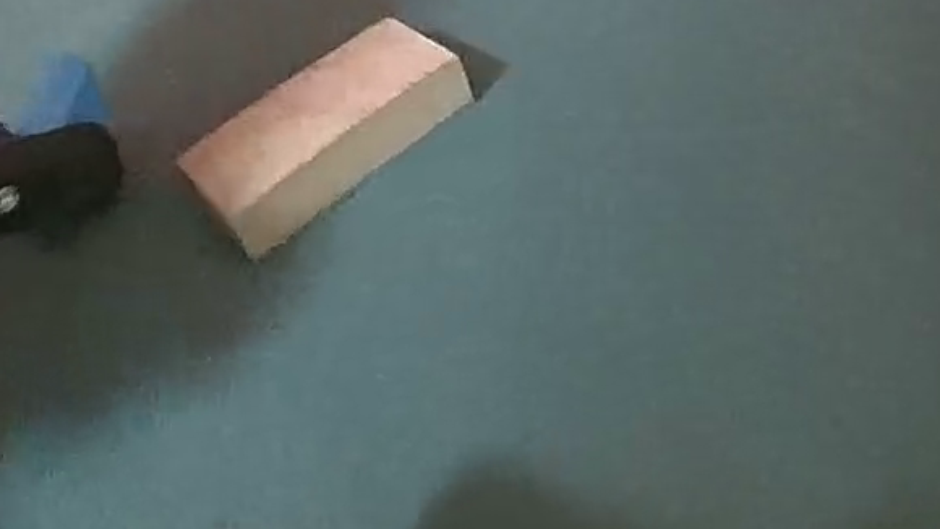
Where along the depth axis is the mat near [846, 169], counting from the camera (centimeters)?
Roughly 18.4 cm
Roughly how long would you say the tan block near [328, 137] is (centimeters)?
Roughly 6.0 cm
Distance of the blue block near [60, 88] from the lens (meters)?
Roughly 0.206 m
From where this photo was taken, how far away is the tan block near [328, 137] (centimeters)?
Roughly 19.7 cm
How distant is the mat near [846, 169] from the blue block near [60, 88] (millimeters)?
Roughly 169 mm
